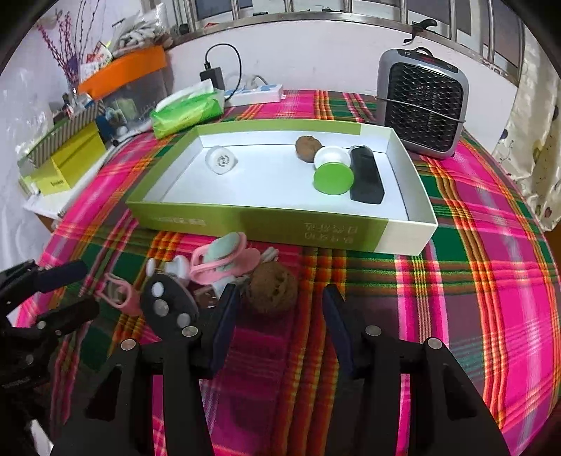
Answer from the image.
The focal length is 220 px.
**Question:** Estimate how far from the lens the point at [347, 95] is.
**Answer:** 0.396 metres

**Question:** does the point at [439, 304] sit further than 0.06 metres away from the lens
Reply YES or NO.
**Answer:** YES

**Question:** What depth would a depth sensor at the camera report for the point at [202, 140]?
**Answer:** 0.252 metres

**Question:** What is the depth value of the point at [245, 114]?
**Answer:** 0.338 metres

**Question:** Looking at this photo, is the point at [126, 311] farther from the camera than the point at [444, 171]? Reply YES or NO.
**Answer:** NO

